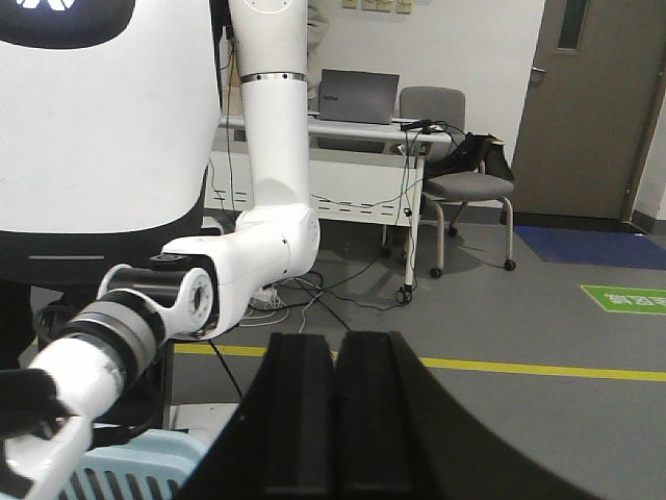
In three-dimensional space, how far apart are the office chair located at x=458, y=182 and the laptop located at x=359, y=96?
about 80cm

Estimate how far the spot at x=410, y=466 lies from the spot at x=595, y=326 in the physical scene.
about 263cm

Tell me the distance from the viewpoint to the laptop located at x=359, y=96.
about 230cm

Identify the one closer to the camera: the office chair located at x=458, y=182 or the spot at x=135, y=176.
the spot at x=135, y=176

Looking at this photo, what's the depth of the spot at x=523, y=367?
about 201cm

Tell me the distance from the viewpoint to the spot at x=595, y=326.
about 239cm

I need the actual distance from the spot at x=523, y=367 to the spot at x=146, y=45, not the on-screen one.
about 189cm

